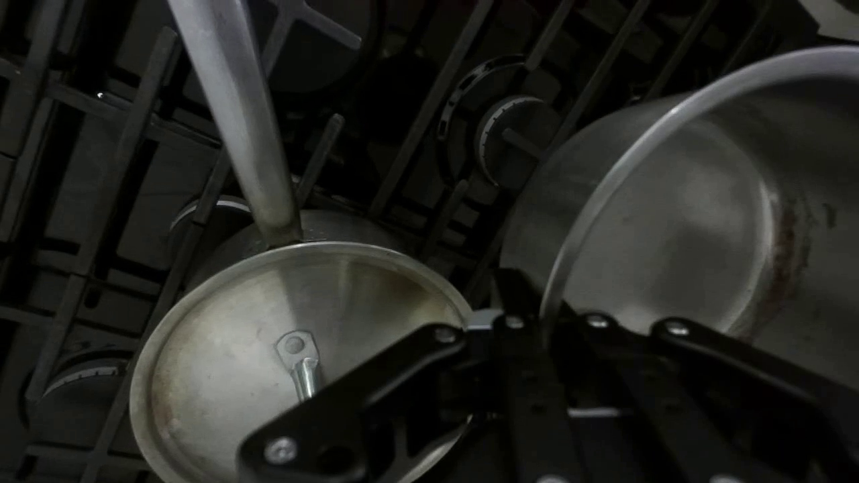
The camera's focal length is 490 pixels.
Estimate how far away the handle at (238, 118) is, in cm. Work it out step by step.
Physical size: about 2.4 cm
Edges: (217, 126), (271, 106)
Size in the image = sqrt((271 - 217)^2 + (126 - 106)^2) = 58 px
Distance from the camera = focal length * physical size / size in the image = 490 * 2.4 / 58 = 20.3 cm
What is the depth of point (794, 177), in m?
0.207
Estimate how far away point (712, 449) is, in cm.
7.5
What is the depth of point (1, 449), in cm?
36.3
